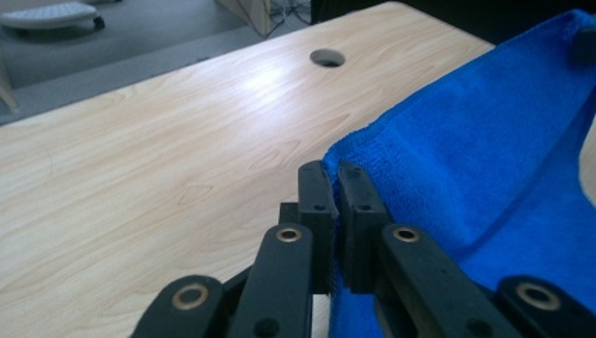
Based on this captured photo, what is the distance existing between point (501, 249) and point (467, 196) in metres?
0.06

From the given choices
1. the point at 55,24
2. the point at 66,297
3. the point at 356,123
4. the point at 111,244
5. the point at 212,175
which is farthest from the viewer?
the point at 55,24

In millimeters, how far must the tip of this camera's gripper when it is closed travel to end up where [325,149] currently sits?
197

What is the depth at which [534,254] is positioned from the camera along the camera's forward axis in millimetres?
236

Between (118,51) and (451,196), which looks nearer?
(451,196)

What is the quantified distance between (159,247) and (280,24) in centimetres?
174.8

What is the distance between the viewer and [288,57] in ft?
1.37

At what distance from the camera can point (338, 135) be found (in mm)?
323

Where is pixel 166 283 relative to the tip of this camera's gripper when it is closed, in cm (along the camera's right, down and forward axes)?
(-10.2, 7.3, 10.0)

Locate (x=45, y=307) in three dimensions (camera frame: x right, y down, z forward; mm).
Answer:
(-166, 91, 199)

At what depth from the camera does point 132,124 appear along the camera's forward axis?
0.31 metres

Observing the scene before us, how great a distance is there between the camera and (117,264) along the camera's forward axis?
0.22 metres

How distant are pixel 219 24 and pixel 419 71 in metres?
1.56

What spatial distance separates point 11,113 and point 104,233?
4.326 ft

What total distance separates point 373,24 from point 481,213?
1.250ft

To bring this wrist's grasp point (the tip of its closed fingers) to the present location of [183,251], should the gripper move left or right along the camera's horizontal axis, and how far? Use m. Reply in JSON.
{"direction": "left", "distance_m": 0.097}

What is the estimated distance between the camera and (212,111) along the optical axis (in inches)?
13.16

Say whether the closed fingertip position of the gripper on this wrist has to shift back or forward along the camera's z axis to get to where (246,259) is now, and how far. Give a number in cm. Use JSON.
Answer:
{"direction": "forward", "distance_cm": 11.6}

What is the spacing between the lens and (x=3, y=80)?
1167 mm

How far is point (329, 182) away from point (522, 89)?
0.19m

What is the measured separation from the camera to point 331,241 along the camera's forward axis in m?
0.08

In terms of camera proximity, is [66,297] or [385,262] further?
[66,297]

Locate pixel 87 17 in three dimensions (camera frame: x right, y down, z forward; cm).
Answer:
(-103.7, -74.5, 148.9)

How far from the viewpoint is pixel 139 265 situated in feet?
0.72

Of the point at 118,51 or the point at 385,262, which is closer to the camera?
the point at 385,262

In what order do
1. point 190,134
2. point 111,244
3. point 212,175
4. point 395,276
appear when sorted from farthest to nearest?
point 190,134 > point 212,175 > point 111,244 > point 395,276

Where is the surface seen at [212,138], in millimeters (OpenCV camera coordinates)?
(-86, -31, 308)
